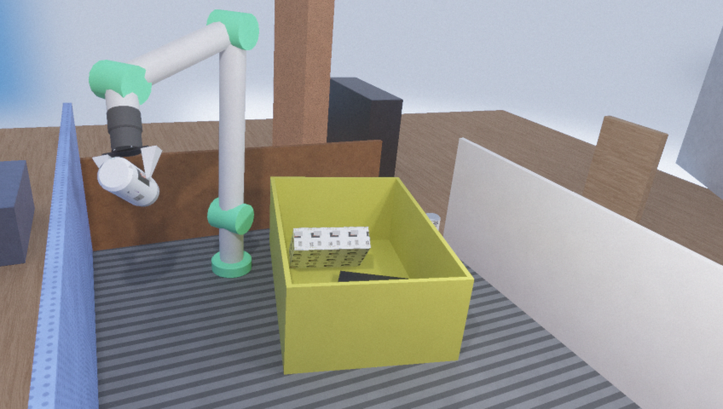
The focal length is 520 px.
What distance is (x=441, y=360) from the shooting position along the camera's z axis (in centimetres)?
119.8

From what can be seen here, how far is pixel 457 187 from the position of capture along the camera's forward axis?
1996 mm

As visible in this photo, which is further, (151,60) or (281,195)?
(281,195)

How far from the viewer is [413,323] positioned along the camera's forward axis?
1136mm

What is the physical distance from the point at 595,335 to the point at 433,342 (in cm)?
59.5

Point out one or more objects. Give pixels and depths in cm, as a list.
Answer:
- box (328, 247): 139.3 cm
- jar (128, 181): 99.3 cm

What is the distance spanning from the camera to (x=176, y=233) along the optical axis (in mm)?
1836

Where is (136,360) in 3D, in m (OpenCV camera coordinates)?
(-0.482, 0.335, 1.120)

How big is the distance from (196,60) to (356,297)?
64.4 centimetres

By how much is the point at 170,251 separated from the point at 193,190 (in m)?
0.316

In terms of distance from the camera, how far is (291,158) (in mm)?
1914

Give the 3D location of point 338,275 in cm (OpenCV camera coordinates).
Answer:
(-6.7, 20.4, 149.7)

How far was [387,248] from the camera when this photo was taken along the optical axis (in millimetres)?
1672

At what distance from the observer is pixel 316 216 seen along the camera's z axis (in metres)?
1.638

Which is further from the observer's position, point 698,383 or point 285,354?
point 698,383

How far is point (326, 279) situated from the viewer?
4.825 ft

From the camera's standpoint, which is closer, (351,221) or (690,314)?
(690,314)

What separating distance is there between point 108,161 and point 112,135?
0.285 feet
